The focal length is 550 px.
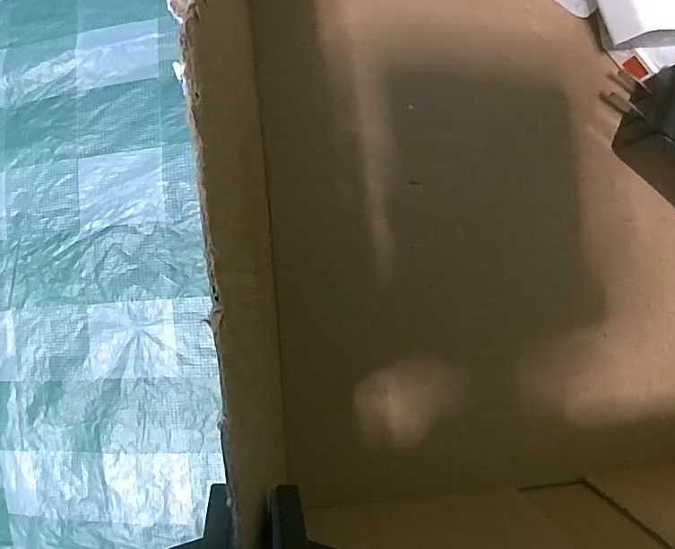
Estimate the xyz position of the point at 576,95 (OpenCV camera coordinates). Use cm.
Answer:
(10.4, -7.9, 21.2)

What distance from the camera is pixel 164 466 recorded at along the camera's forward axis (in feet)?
0.651

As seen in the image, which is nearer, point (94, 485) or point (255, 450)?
point (255, 450)

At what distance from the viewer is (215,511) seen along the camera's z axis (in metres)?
0.099

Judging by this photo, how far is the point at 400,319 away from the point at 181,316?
0.082m

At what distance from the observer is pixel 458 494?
7.95 inches

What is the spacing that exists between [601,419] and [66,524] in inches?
9.20

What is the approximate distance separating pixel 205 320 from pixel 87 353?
5.0cm

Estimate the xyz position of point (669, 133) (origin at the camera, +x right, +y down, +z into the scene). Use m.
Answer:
(0.126, -0.056, 0.175)

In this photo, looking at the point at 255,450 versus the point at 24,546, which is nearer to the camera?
the point at 255,450

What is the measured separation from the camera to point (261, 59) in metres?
0.203

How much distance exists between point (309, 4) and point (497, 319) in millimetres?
145

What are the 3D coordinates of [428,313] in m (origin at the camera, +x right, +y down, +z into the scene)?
(0.035, 0.014, 0.206)

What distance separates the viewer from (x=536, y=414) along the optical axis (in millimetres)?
207

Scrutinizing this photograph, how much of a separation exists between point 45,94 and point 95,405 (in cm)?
13.3

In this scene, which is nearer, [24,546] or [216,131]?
[216,131]

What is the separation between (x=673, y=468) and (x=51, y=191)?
0.293 meters

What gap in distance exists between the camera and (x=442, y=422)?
0.205 metres

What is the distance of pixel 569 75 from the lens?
21.2 cm

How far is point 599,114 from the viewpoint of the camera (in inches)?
8.37

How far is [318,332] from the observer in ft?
0.664
